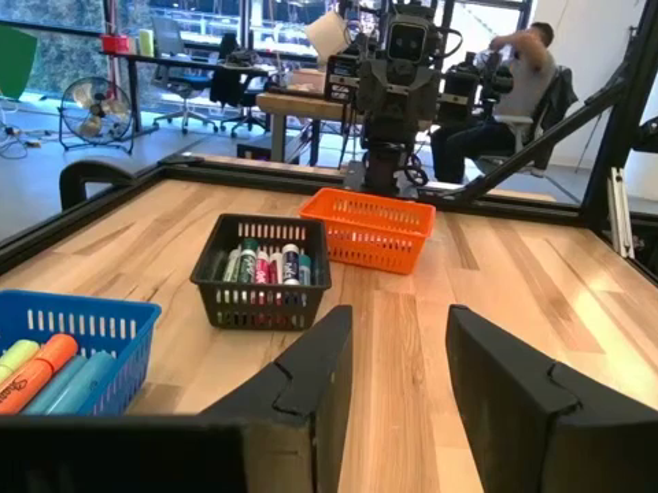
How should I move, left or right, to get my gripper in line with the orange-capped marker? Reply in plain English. I'm going with left.
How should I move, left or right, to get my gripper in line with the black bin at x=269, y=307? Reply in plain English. I'm going with left.
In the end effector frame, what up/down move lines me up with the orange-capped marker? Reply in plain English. You need 10.5 cm down.
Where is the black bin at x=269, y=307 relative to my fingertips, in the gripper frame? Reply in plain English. It's 8.9 cm left, 11.7 cm down and 23.8 cm forward.
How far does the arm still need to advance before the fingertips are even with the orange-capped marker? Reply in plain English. Something like 10.7 cm.
